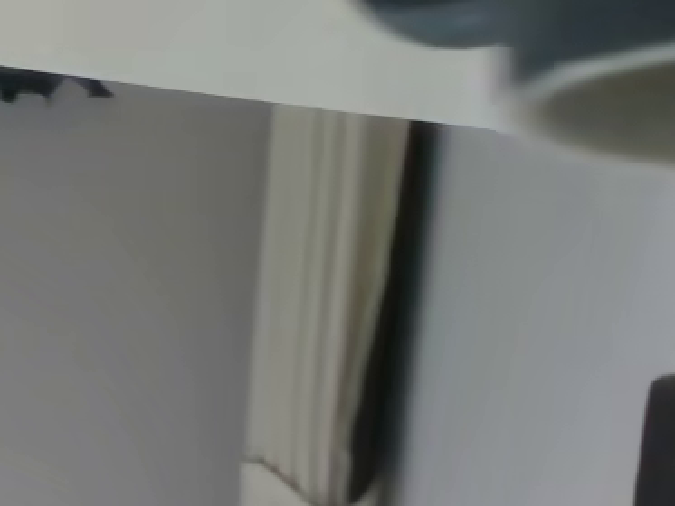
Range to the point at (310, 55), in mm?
553 mm
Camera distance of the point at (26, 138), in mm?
1635 mm
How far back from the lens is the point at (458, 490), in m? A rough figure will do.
1.07 m
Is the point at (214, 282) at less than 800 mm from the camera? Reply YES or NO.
NO
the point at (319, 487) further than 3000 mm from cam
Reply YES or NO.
NO
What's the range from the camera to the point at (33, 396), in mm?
1611 mm
